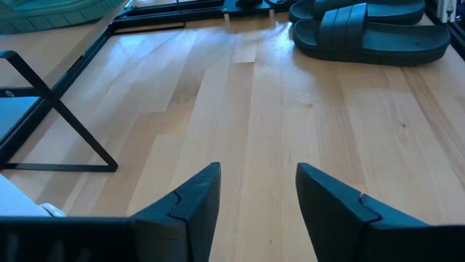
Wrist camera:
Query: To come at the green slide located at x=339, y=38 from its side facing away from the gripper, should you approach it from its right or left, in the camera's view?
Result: right
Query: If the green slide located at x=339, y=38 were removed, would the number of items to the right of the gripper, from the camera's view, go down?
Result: yes
